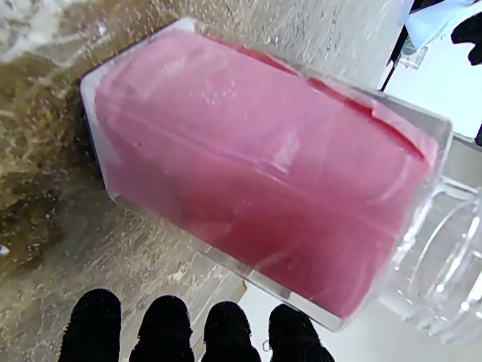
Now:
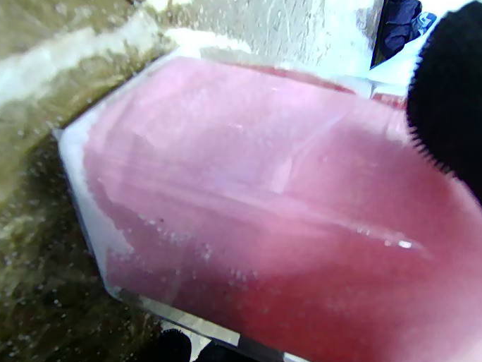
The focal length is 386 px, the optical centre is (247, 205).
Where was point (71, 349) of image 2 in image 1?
[92, 191]
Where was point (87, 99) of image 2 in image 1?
[124, 9]
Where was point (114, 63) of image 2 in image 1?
out of view
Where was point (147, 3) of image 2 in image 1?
out of view
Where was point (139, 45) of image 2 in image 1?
out of view
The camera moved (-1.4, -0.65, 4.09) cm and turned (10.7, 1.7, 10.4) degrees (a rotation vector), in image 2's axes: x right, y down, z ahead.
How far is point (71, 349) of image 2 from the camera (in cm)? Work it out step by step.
Same point in image 1: (92, 191)
Lens distortion: small
Corrected for the turn = (92, 191) rotated by (-10.7, -1.7, -10.4) degrees = (82, 294)
Disparity in y = 294 - 349 = -55 px
Pixels from centre = 294 - 205 = 89 px
Depth = (focal length * move down - pixels from centre * move ahead) / disparity = (386 * (-0.65) - 89 * 4.09) / (-55) = (-250.9 - 364.01) / (-55) = -614.91 / (-55) = 11.2 cm
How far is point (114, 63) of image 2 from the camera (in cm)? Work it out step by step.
Same point in image 1: out of view, so can't triangulate
Depth by eye ~ 9.7 cm
